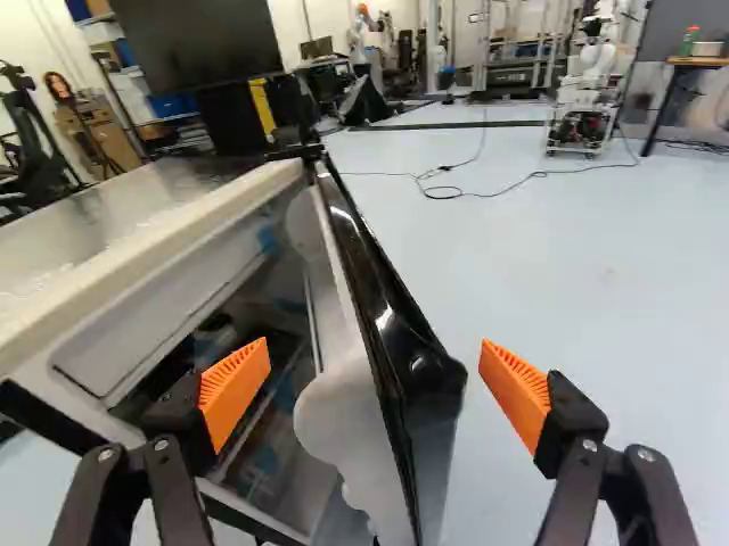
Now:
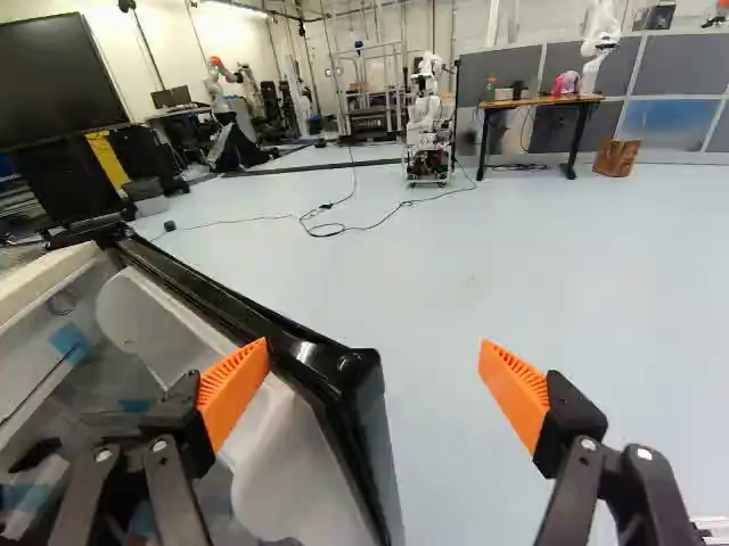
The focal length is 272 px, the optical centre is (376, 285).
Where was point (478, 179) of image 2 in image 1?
[643, 154]
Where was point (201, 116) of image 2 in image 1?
[338, 68]
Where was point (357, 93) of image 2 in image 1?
[502, 42]
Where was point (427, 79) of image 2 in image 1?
[605, 22]
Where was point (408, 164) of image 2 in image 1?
[552, 127]
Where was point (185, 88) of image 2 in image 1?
[328, 38]
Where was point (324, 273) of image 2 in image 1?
[434, 235]
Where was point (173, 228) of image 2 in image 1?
hidden
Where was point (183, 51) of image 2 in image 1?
[333, 0]
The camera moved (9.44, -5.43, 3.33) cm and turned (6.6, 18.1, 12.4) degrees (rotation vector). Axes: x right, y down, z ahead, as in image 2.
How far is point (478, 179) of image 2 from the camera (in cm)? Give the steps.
Match in image 1: (643, 154)
Lens distortion: too large to triangulate
Depth by eye ≈ 307.5 cm
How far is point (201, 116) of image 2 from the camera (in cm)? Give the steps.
Match in image 1: (338, 68)
Lens distortion: small
Corrected for the turn = (338, 68) rotated by (-6.6, -18.1, -12.4) degrees = (204, 115)
Parallax in x = 204 - 201 = 3 px, too small to triangulate
Depth by eye ≈ 552.4 cm
